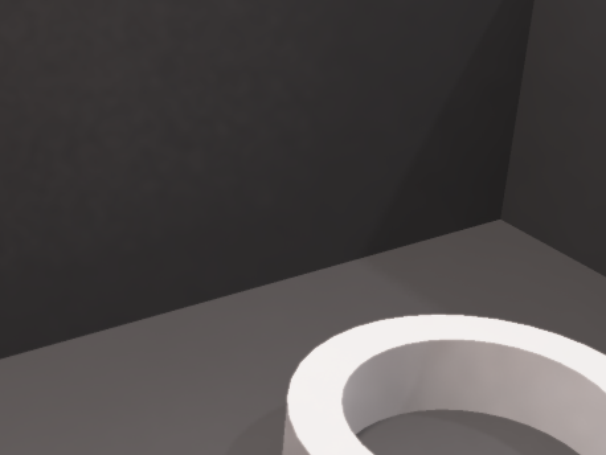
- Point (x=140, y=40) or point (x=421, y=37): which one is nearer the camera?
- point (x=140, y=40)
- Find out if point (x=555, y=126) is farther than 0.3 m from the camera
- yes
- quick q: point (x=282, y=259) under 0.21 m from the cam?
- no
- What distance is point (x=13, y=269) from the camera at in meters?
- 0.402 m
